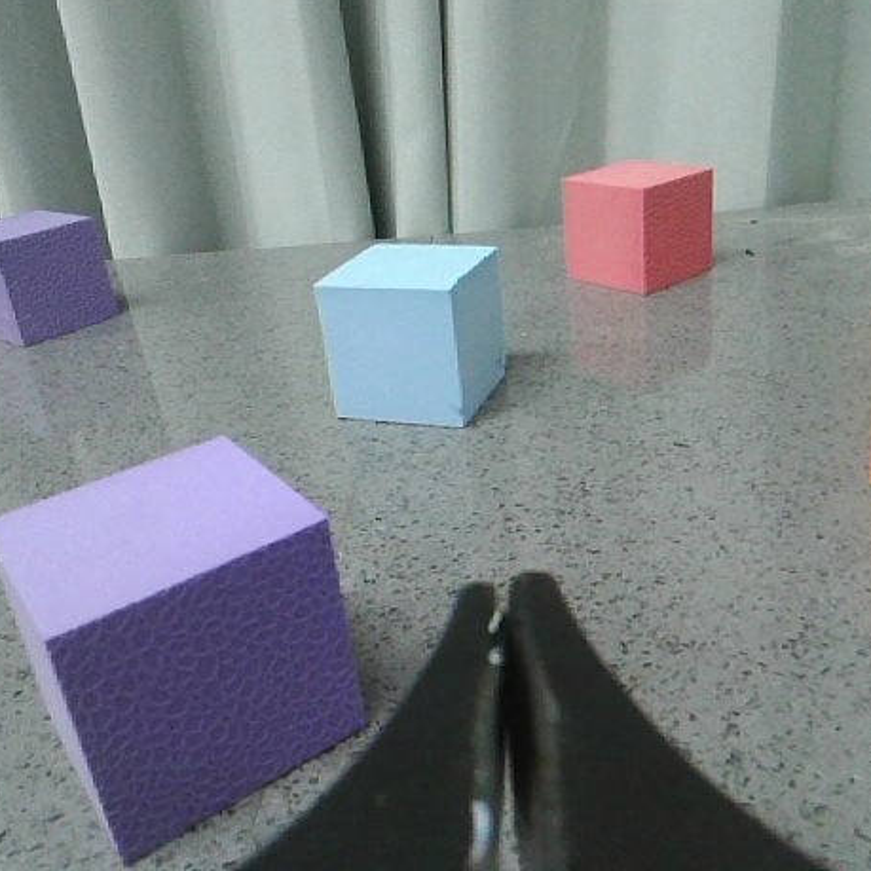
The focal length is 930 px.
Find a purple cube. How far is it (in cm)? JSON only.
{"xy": [173, 585], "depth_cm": 19.0}
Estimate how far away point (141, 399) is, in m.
0.445
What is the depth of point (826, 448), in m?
0.343
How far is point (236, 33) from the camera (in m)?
0.651
